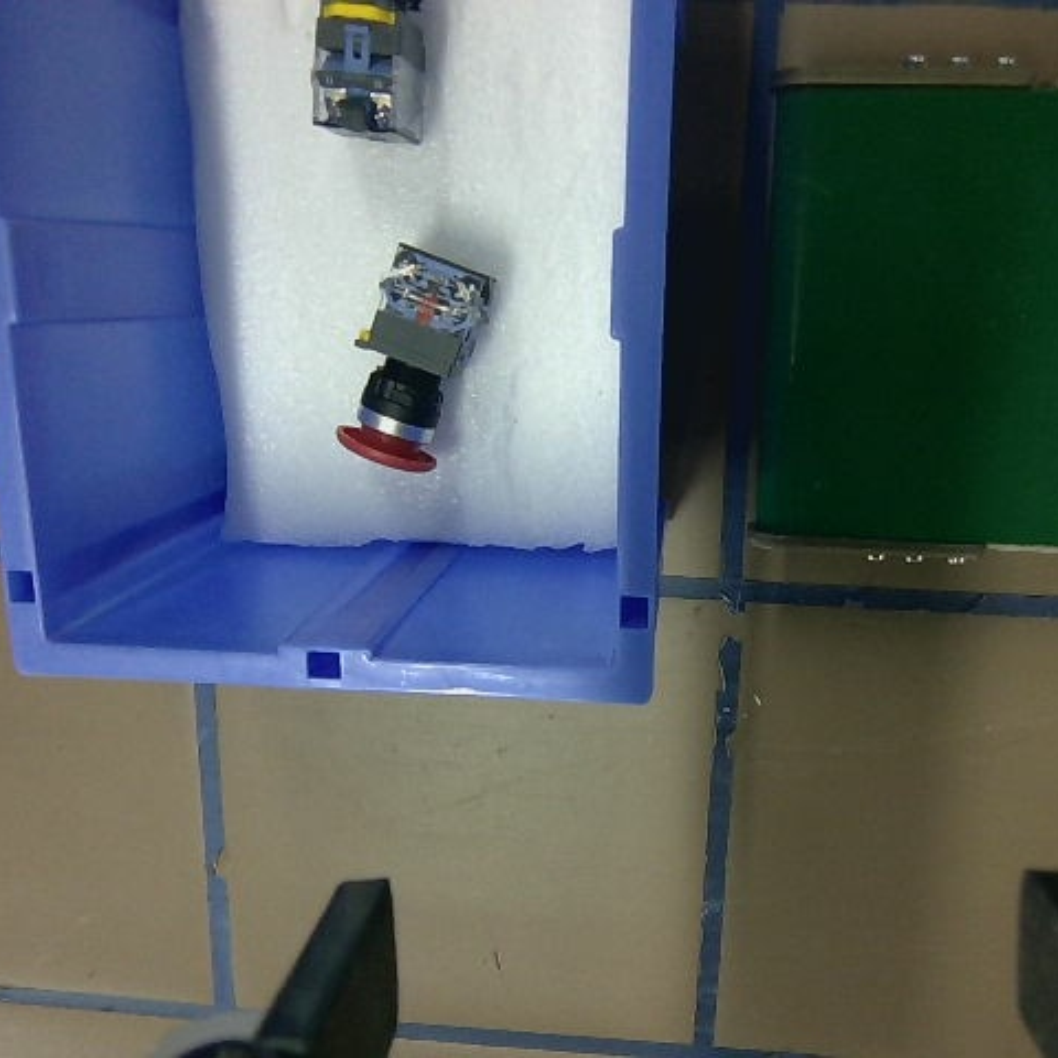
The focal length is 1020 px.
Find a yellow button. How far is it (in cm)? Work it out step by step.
Position in the image: (360, 67)
Endpoints: (314, 71), (424, 71)
Span in pixels = 424 - 314 = 110 px
Real span ≈ 3.9 cm
Distance = focal length * real span / span in pixels = 1020 * 3.9 / 110 = 36.2 cm
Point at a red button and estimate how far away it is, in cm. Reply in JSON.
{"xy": [411, 364], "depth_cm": 36.6}
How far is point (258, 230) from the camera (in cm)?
38.7
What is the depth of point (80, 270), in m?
0.324
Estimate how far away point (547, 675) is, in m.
0.310
